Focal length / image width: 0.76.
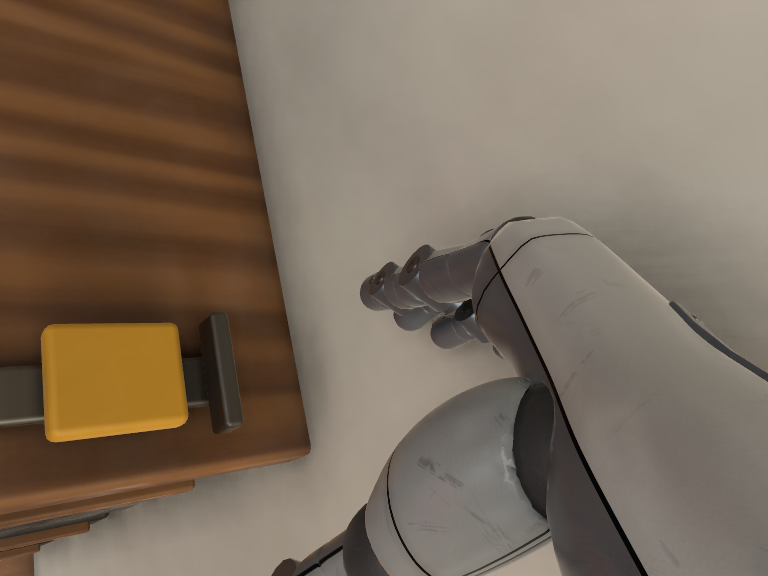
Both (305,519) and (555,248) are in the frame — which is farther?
(305,519)

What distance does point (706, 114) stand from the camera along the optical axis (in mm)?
177

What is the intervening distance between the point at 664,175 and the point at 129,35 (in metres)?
0.344

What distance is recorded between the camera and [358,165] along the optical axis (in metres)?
0.314

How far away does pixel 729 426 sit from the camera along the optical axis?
2.86 inches

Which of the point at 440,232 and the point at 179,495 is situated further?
the point at 179,495

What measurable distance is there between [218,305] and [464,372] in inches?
6.36

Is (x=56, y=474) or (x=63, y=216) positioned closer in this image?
(x=56, y=474)

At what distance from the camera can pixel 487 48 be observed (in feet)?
0.805

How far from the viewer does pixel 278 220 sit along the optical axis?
380 millimetres

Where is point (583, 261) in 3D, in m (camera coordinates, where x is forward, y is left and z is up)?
(0.116, -0.039, 0.005)

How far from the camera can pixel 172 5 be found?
16.26 inches

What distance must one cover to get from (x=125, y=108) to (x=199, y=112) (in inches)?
1.90

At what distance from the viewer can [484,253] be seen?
5.45 inches

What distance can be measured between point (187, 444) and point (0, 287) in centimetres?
11.6

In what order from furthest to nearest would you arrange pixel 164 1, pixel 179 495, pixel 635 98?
pixel 179 495
pixel 164 1
pixel 635 98

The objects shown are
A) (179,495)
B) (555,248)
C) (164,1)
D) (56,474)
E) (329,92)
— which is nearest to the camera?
(555,248)

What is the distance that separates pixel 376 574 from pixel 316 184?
0.261 metres

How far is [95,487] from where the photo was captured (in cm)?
27.0

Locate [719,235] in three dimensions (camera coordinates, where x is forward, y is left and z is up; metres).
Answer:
(0.174, -0.099, 0.015)

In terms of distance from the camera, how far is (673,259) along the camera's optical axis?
0.603 ft

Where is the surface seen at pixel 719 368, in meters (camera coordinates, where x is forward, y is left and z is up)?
(0.084, -0.048, -0.011)

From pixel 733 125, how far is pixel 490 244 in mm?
91
